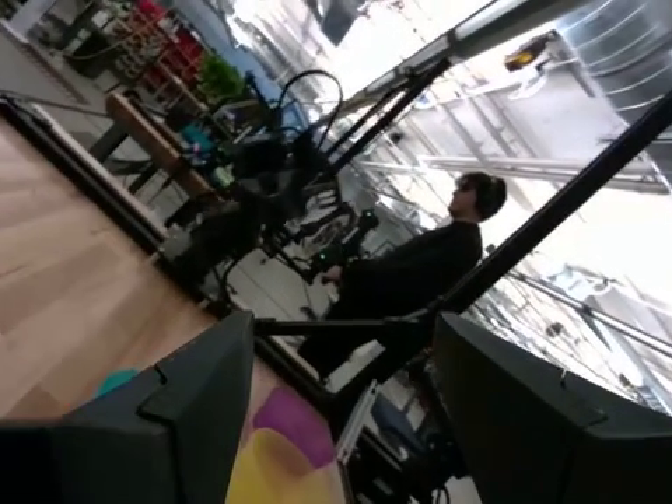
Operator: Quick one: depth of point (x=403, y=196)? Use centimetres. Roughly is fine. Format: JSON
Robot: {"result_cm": 510}
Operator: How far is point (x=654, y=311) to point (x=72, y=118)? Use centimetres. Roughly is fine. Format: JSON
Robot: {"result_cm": 544}
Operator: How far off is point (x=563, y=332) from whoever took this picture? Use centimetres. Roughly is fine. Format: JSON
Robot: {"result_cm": 502}
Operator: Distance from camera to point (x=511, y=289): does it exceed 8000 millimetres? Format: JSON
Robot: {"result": false}
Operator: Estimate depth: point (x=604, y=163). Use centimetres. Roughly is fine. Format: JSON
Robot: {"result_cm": 77}
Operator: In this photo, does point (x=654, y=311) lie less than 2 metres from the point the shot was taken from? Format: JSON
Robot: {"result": false}
